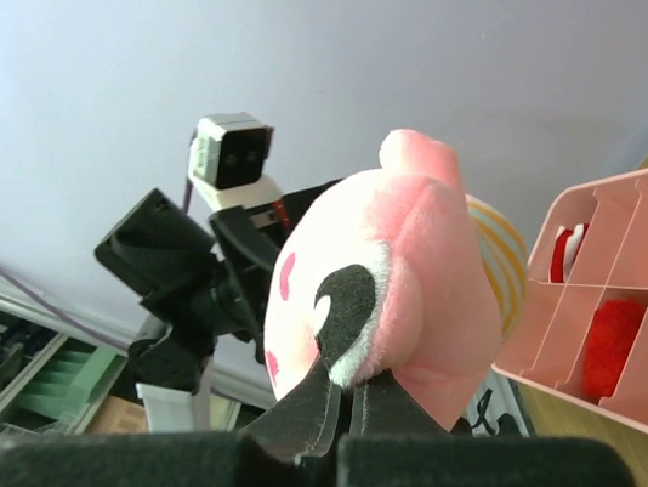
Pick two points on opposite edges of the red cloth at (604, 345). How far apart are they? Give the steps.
True size ≈ 3.9 cm
Opposite edges: (586, 338), (628, 355)
Size in pixels = √((628 − 586)² + (355 − 338)²) = 45 px
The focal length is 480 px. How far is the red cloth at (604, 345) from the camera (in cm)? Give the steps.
Distance = focal length × true size / size in pixels = 480 × 3.9 / 45 = 41.6 cm
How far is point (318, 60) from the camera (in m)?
0.58
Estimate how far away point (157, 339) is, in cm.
37.7
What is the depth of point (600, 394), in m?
0.42
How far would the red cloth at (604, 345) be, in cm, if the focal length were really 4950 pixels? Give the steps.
Distance = focal length × true size / size in pixels = 4950 × 3.9 / 45 = 429.0 cm
